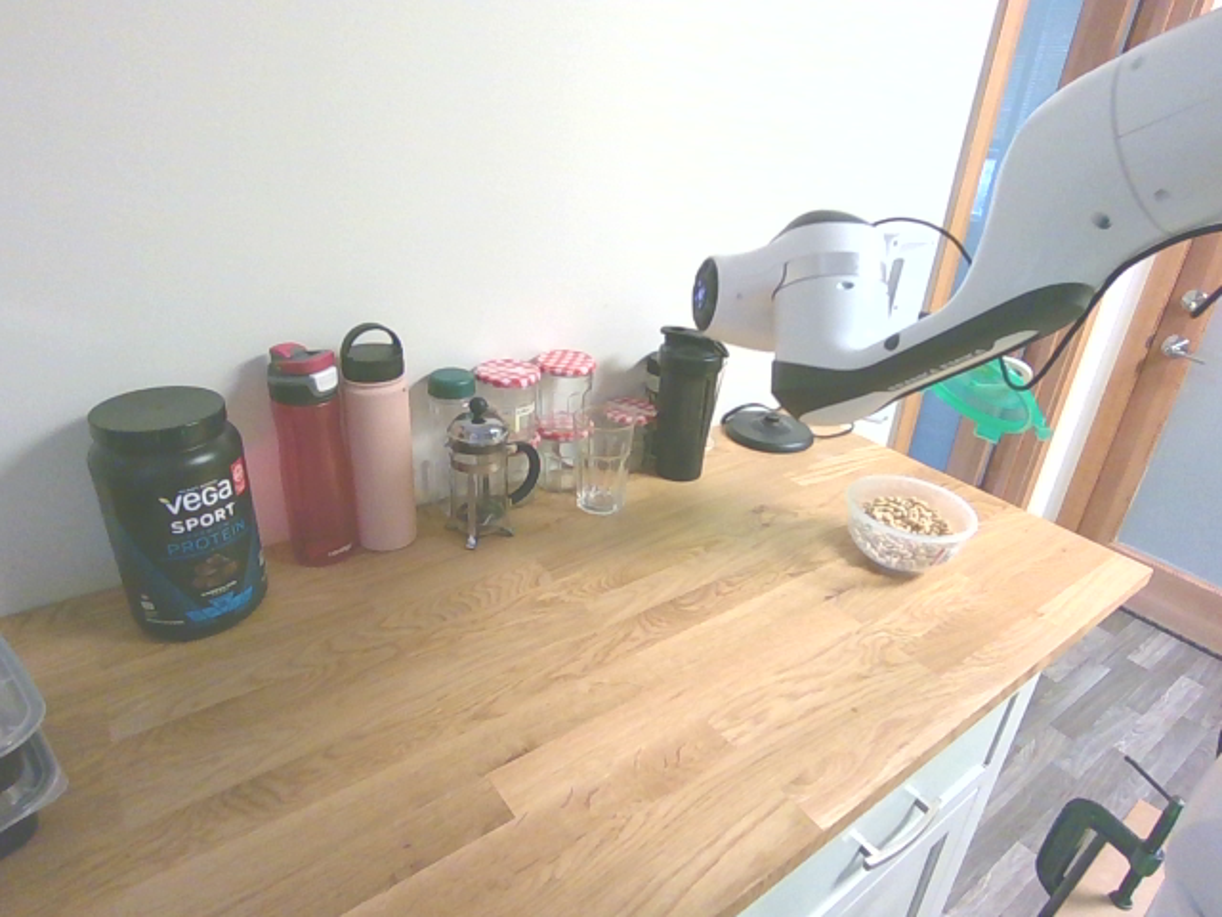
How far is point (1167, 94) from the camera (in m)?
0.380
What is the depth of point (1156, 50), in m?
0.392
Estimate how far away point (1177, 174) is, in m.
0.389
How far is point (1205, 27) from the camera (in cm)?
37.4
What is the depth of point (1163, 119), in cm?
38.2
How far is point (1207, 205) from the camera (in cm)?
39.5
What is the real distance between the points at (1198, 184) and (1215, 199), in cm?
1.4
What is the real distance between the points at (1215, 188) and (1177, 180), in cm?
1.7
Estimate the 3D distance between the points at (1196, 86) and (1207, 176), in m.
0.044
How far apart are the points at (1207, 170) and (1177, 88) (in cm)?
4.4
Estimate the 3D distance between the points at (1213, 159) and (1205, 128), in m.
0.016
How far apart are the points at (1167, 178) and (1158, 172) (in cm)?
0.6
